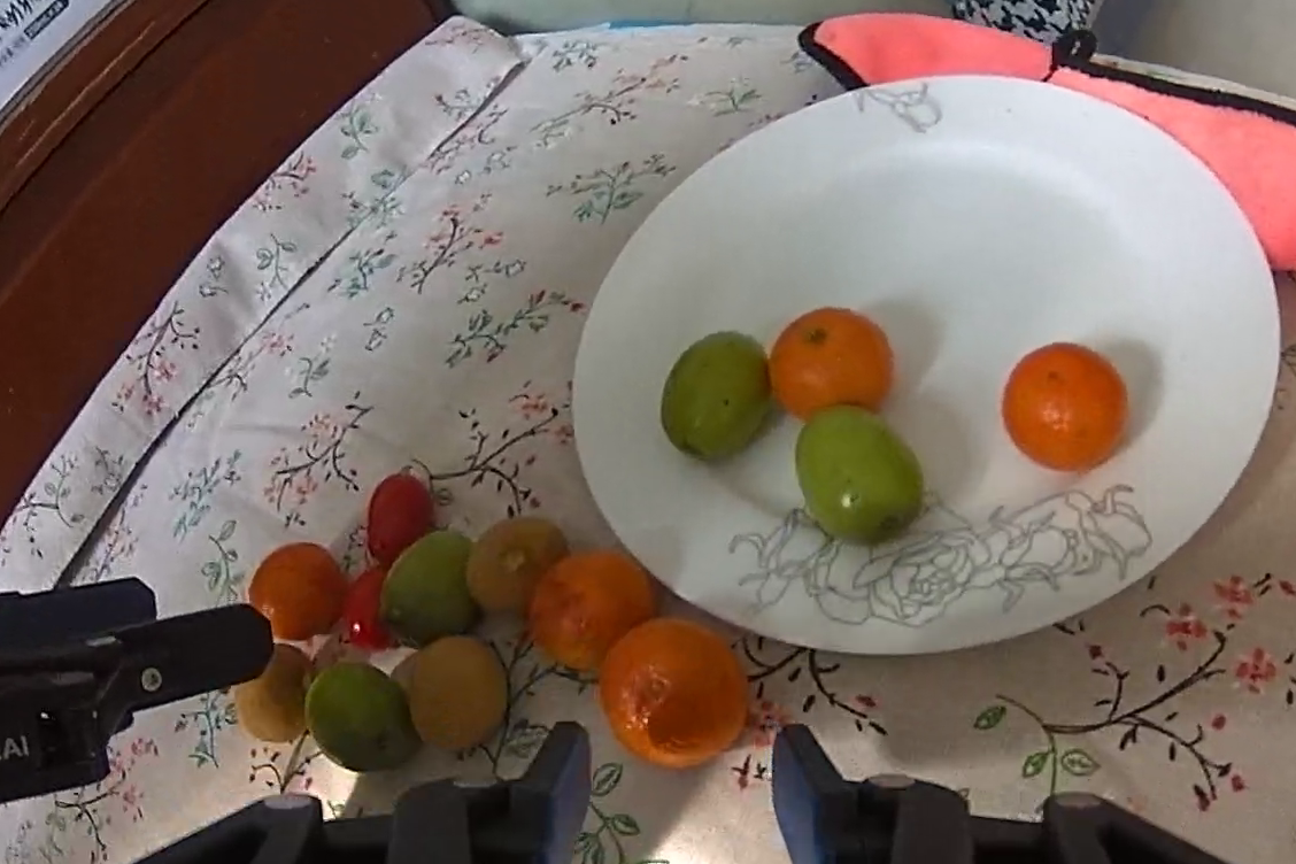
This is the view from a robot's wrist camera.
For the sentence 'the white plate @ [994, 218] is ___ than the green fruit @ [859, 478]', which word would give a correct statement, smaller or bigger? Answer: bigger
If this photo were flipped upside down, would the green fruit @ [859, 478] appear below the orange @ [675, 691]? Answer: yes
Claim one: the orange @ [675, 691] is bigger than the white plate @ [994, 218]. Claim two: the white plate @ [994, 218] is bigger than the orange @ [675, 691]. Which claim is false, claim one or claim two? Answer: claim one
